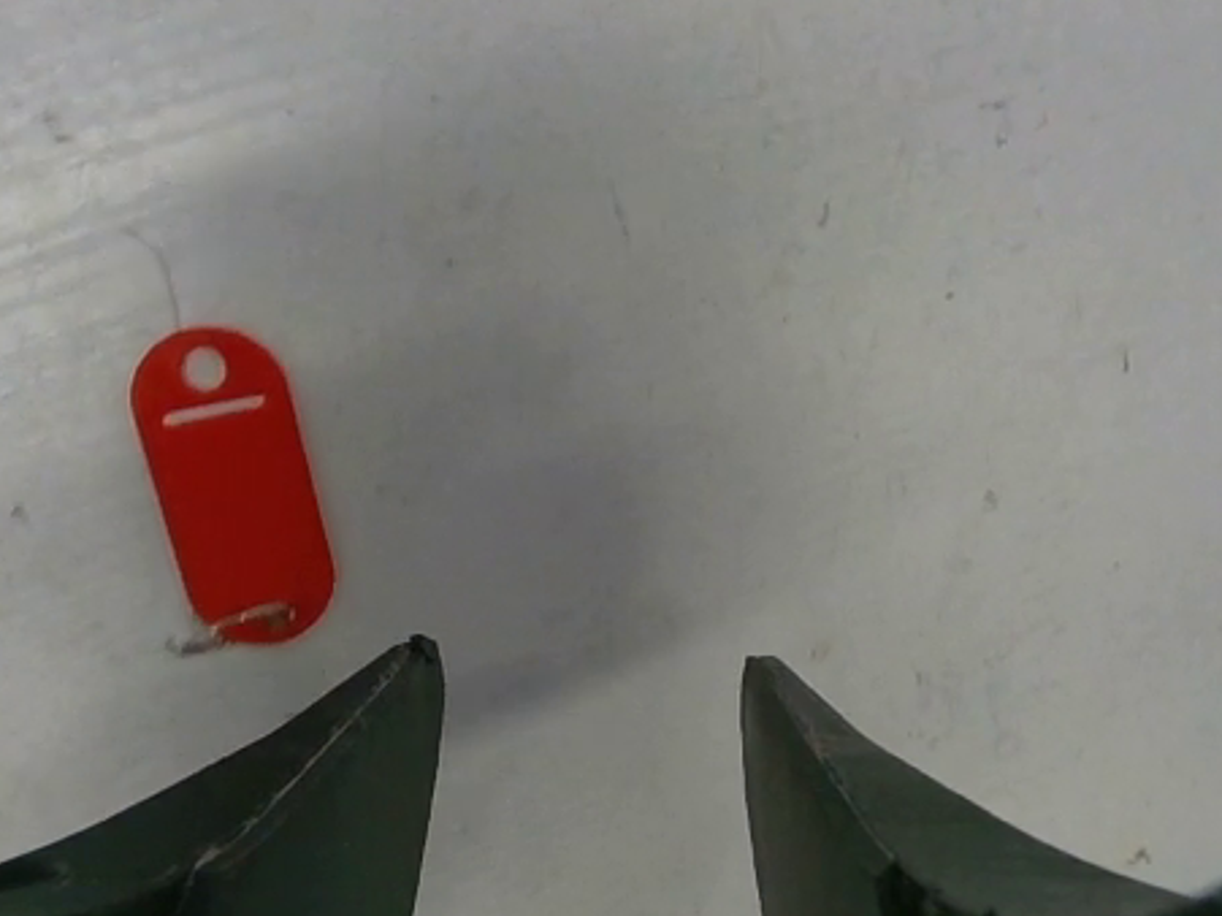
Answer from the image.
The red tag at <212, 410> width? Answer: About 0.022 meters across.
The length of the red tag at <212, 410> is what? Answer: Somewhere around 0.049 meters.
